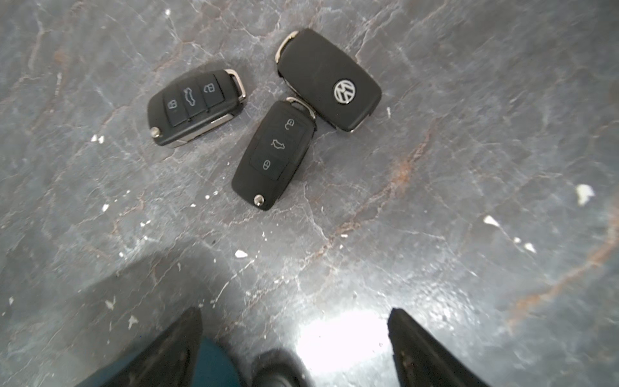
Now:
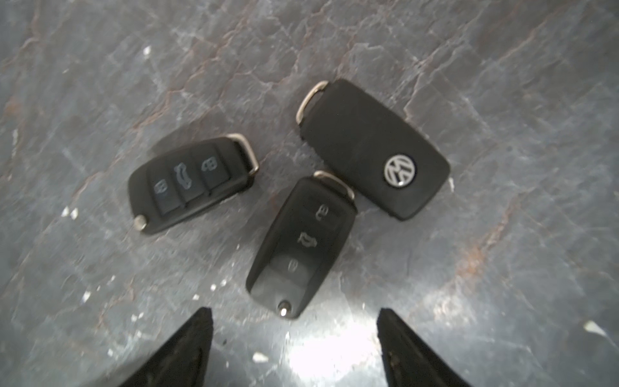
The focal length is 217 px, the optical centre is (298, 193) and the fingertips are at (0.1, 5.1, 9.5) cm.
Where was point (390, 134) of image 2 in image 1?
[338, 65]
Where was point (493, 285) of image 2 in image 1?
[418, 189]
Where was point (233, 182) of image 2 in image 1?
[226, 103]
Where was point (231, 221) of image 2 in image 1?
[224, 143]
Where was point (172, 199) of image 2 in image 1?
[181, 114]
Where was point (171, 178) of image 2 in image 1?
[180, 97]
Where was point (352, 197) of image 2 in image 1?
[313, 118]
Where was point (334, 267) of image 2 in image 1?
[300, 175]
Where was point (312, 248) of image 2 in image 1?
[281, 150]
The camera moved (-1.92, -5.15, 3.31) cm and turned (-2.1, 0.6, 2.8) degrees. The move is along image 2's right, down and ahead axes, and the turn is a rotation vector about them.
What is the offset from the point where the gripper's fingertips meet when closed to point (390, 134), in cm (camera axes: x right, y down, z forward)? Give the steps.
Same point in image 1: (338, 65)
Lens distortion: small, but non-square pixels can throw off triangulation
Depth ~ 9.0 cm
Right of the camera ~ 3.9 cm
Down from the camera ~ -2.3 cm
Offset = (right, down, depth) - fingertips = (3.9, -2.3, 9.0) - (0.1, 5.1, 9.5) = (3.8, -7.4, -0.5) cm
Between the fingers? no
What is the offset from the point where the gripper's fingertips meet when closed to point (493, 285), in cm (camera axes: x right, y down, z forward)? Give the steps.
Same point in image 1: (418, 189)
Lens distortion: small
Corrected for the turn = (418, 189) rotated by (2.1, -0.6, -2.8) degrees = (415, 175)
Shift in y = 175 - 285 = -110 px
Pixels from centre = 175 - 193 = -18 px
Depth = (focal length * move down - pixels from centre * move ahead) / shift = (217 * (-5.15) - (-18) * 3.31) / (-110) = (-1117.55 - (-59.58)) / (-110) = -1057.97 / (-110) = 9.6 cm
Right of the camera ~ 8.7 cm
Down from the camera ~ 3.8 cm
Offset = (right, down, depth) - fingertips = (8.7, 3.8, 9.6) - (0.1, 5.1, 9.5) = (8.6, -1.3, 0.1) cm
Between the fingers? no
